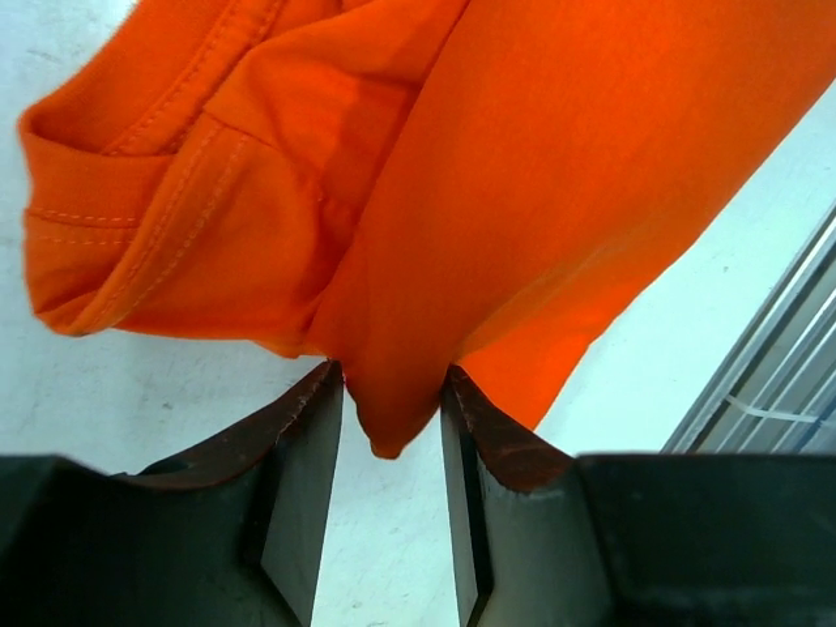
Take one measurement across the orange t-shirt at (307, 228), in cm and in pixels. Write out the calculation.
Actual size ~ 19.1 cm
Opposite edges: (26, 228), (704, 228)
Size in the image = 704 - 26 = 678 px
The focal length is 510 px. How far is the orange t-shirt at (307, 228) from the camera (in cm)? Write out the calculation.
Distance = focal length * actual size / size in the image = 510 * 19.1 / 678 = 14.4 cm
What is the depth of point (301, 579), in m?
0.103
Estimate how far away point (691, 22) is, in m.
0.115
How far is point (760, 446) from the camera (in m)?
0.309
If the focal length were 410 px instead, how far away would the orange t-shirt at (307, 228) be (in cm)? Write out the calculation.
Distance = focal length * actual size / size in the image = 410 * 19.1 / 678 = 11.6 cm
